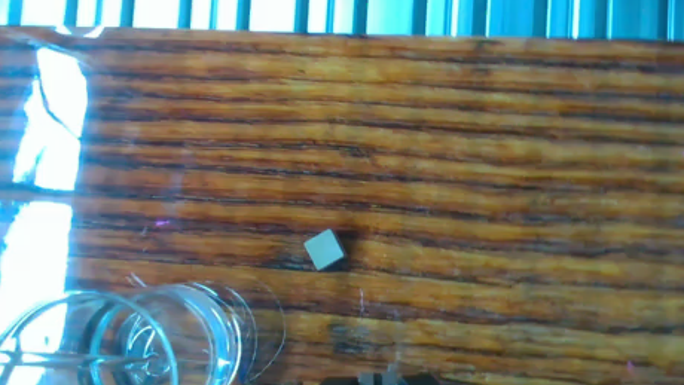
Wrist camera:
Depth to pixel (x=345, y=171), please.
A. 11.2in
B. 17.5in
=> B
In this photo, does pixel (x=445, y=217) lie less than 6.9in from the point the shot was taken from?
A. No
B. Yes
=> A
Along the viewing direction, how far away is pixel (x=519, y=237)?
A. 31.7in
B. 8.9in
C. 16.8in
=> C
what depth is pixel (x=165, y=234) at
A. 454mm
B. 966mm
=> A
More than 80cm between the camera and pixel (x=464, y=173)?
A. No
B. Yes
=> A
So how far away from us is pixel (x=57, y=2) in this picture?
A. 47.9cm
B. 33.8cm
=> A
